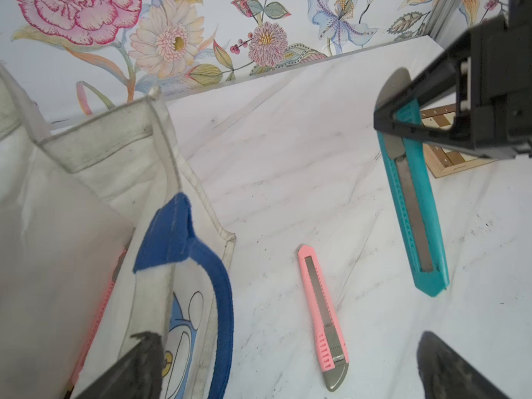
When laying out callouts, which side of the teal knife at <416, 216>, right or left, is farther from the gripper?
right
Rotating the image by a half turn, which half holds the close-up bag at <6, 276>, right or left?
right
